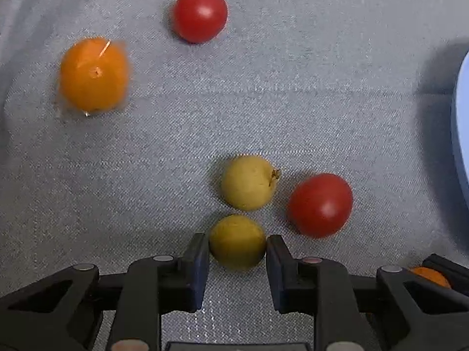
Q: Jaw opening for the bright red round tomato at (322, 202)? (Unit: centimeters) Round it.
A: 3 centimeters
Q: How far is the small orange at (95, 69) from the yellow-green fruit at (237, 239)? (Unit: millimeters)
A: 103 millimeters
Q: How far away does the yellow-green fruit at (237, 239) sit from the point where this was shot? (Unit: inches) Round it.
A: 6 inches
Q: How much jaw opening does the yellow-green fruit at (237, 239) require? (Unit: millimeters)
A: 24 millimeters
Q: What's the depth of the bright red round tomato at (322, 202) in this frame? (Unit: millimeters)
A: 171 millimeters
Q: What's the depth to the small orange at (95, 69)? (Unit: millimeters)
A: 163 millimeters
